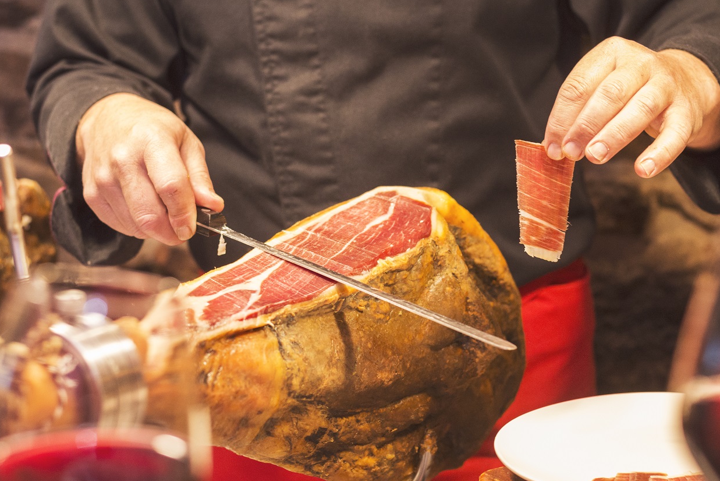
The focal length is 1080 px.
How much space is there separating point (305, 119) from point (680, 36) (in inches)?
22.2

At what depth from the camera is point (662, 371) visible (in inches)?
90.0

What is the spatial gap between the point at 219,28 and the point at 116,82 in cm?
18

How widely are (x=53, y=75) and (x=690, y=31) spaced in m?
0.98

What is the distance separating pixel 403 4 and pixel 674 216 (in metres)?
0.89

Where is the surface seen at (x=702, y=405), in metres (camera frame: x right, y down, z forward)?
(0.19, 0.09, 0.59)

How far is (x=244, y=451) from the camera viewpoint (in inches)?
46.4

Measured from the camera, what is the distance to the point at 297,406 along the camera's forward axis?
1.18 meters

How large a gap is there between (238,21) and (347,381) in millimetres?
703

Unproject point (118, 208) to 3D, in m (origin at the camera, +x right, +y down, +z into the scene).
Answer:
(-0.31, -0.04, 1.40)

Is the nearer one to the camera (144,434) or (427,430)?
(144,434)

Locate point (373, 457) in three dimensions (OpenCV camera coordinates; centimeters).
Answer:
(2, 25, 125)

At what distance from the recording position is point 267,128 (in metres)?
1.67

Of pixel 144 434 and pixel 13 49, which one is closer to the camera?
pixel 144 434

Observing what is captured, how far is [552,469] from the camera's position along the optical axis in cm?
106

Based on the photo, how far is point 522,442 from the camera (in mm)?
1103

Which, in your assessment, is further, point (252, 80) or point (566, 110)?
point (252, 80)

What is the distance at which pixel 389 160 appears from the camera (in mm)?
1635

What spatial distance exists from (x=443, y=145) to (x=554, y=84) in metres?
0.23

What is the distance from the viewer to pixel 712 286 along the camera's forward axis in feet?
2.01

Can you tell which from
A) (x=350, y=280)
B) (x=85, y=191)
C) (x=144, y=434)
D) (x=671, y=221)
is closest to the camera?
(x=144, y=434)

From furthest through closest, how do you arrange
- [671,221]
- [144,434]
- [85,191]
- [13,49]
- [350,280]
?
1. [13,49]
2. [671,221]
3. [85,191]
4. [350,280]
5. [144,434]

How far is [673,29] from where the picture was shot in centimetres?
149
